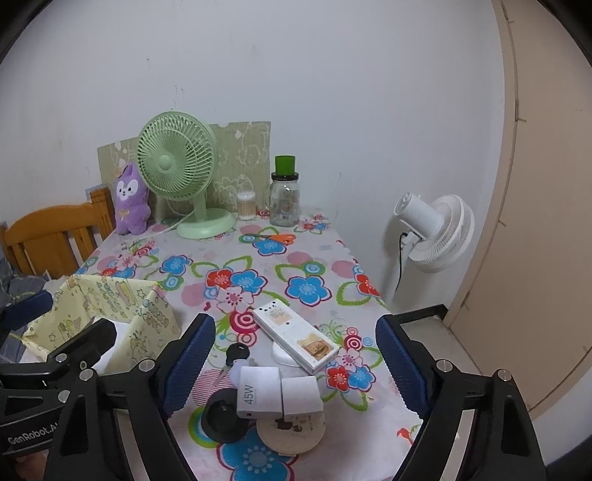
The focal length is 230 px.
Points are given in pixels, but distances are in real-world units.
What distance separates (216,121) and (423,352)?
0.716 m

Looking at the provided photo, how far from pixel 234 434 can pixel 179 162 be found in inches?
19.19

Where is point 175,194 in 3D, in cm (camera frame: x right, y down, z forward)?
(-28.3, -11.3, 49.6)

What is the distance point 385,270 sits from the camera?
38.23 inches

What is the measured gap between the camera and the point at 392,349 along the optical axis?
0.088 meters

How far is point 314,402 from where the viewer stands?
19.4cm

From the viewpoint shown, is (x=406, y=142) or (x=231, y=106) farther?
(x=406, y=142)

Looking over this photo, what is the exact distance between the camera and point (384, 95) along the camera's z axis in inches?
24.52

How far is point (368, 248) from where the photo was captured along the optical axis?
897 millimetres

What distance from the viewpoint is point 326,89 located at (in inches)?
23.59

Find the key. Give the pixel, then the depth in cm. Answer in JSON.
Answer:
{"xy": [234, 355], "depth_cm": 27.6}

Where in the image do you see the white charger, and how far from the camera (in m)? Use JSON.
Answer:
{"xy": [259, 391], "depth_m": 0.201}

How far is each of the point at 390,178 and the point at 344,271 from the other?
48.7 centimetres

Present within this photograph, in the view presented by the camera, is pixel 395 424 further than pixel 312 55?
No

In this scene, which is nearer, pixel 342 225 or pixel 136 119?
pixel 136 119

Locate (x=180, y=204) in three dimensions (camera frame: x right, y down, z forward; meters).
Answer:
(-0.376, -0.121, 0.692)

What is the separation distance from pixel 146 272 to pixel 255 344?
1.007 feet

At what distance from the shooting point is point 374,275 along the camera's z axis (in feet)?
3.193

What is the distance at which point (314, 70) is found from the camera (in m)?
0.565
